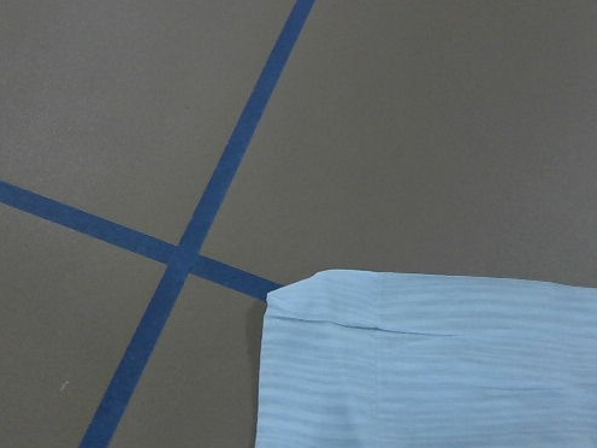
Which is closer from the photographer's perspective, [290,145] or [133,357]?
[133,357]

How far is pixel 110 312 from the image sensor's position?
0.756 feet

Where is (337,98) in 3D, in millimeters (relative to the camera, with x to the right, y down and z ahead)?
(21, -67, 300)

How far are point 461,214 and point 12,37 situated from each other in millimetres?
250

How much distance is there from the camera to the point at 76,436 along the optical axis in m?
0.207

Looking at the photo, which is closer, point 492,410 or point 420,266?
point 492,410

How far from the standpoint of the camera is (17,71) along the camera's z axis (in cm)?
28.2

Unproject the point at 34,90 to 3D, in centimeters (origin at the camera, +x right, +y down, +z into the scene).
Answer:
(-13.3, -6.7, 27.8)

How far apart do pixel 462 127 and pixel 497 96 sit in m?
0.032

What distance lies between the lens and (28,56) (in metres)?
0.288

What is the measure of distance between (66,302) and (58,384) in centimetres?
3.4

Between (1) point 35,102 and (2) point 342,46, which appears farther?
(2) point 342,46

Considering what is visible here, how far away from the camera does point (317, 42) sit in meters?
0.317

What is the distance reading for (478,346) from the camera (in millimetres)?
243

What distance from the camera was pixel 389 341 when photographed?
0.238 meters

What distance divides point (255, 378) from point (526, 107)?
0.685ft

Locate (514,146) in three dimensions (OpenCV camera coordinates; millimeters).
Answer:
(113, -41, 300)

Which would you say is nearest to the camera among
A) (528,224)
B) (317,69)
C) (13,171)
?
(13,171)

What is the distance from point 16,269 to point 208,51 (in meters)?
0.151

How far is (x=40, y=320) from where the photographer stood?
0.739 feet

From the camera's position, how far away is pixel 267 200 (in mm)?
265

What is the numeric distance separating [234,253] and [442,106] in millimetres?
142

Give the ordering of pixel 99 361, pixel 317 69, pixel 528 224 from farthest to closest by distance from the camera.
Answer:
1. pixel 317 69
2. pixel 528 224
3. pixel 99 361
